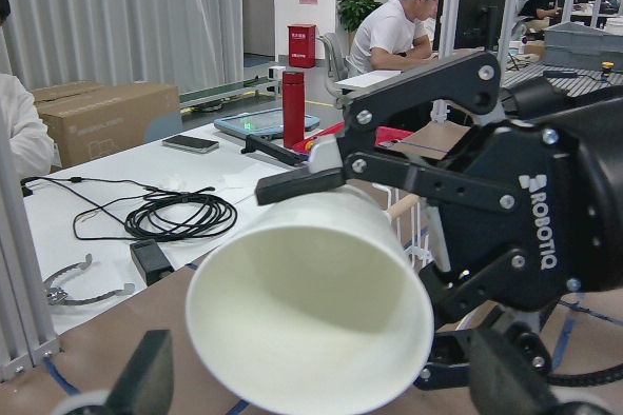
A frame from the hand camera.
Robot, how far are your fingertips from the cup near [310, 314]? Around 5.9 cm to the cup near [310, 314].
